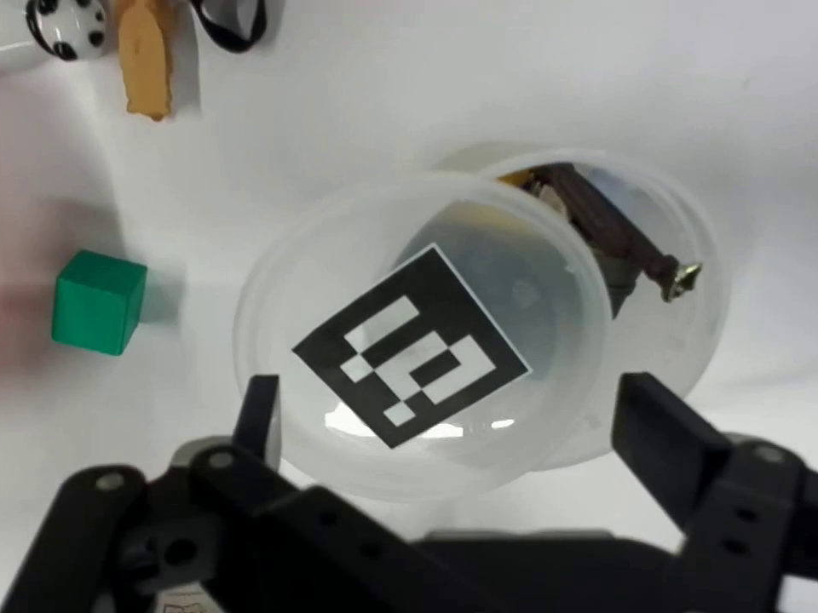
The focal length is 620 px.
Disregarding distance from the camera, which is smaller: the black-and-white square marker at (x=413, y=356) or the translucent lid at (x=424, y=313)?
black-and-white square marker

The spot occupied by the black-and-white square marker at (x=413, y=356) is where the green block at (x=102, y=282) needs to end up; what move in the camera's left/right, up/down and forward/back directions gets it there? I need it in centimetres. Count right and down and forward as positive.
[12.0, 2.7, -4.1]

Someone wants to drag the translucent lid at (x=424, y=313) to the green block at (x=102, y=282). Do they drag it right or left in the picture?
left

